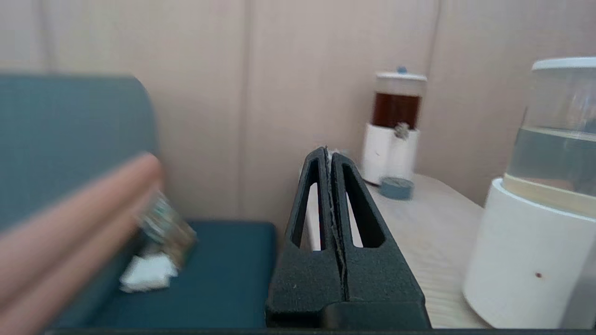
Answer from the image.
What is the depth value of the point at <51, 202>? About 2.5 ft
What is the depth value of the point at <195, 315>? About 3.0 ft
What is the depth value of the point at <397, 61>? About 4.6 ft
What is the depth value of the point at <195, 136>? About 4.8 ft
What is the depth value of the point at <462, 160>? About 5.1 ft
